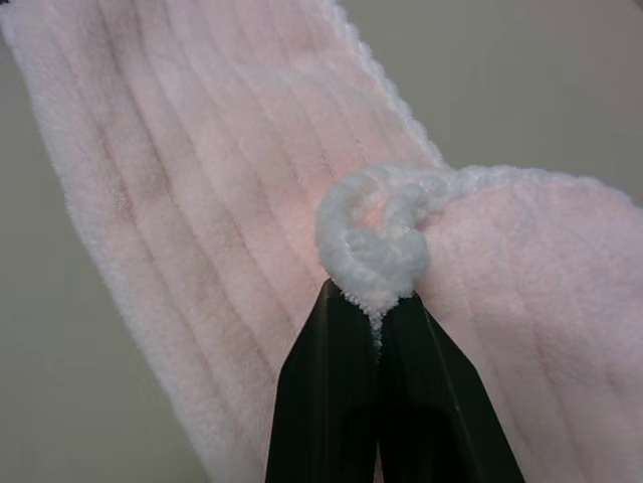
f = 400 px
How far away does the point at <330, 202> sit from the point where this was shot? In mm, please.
92
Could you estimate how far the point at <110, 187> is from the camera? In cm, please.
10.0
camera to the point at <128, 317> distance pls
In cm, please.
9.1
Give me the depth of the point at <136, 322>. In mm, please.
90
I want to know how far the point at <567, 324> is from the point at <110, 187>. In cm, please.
11.6
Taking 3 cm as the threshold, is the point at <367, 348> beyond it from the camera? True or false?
true
